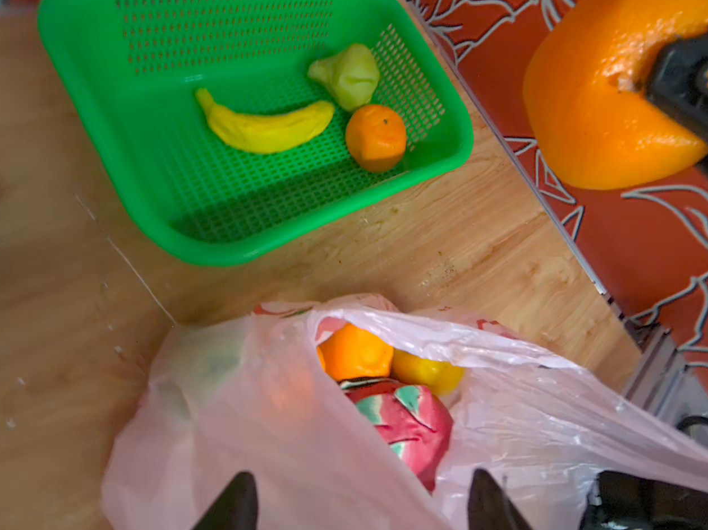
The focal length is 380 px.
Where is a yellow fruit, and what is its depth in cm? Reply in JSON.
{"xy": [263, 134], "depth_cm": 41.0}
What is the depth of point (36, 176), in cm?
33.8
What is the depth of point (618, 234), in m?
0.624
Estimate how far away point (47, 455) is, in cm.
28.0
